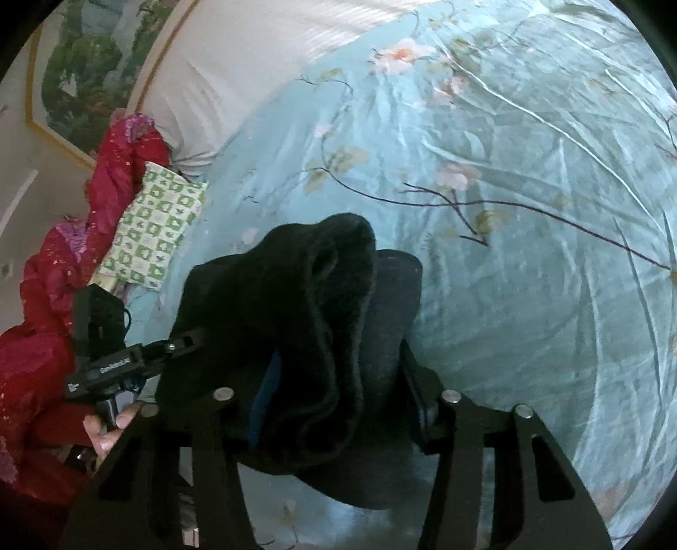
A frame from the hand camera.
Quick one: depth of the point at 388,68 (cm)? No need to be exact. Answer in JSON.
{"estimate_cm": 27}
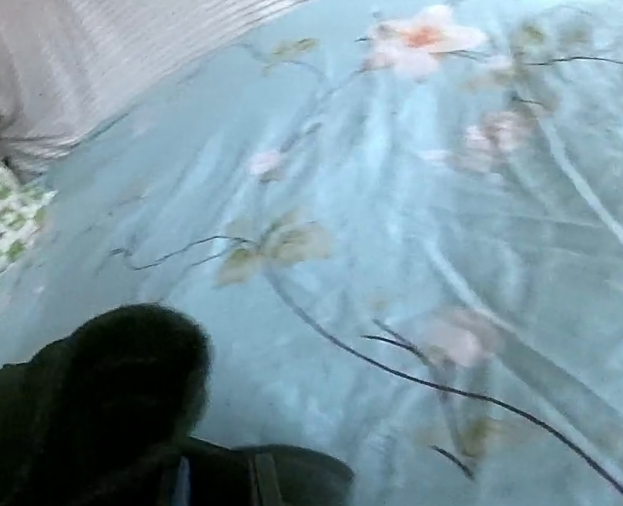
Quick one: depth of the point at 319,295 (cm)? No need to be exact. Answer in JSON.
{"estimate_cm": 24}
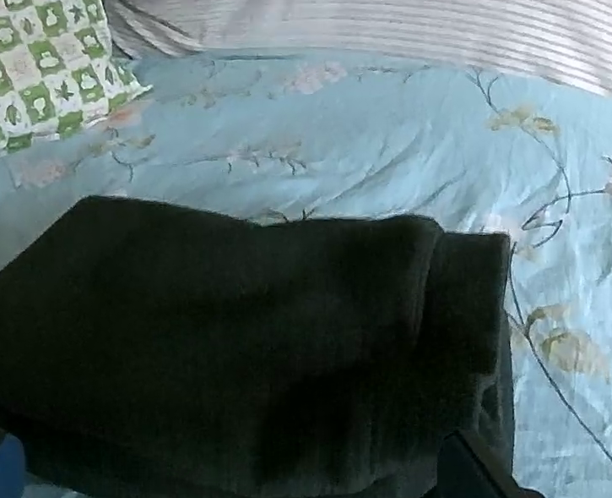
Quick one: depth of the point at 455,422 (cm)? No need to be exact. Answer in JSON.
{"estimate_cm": 15}
